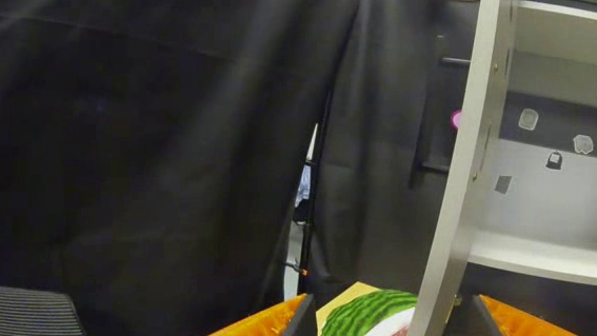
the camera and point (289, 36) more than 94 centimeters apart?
Nope.
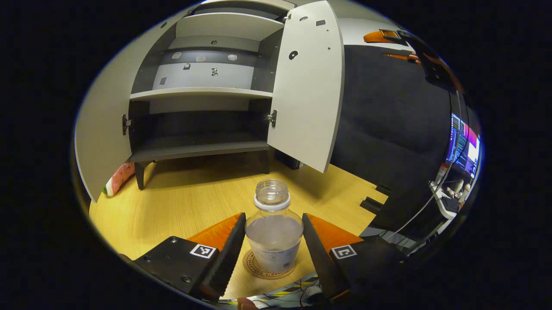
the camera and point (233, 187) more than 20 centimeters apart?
Yep.
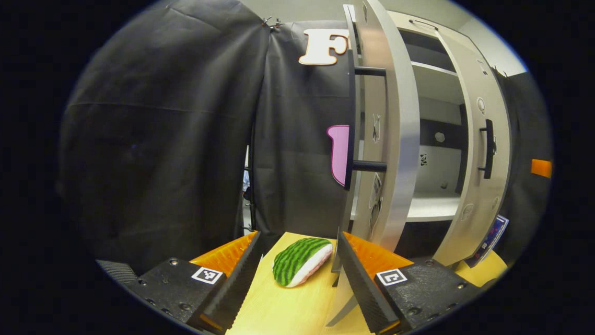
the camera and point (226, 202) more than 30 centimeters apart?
Yep.
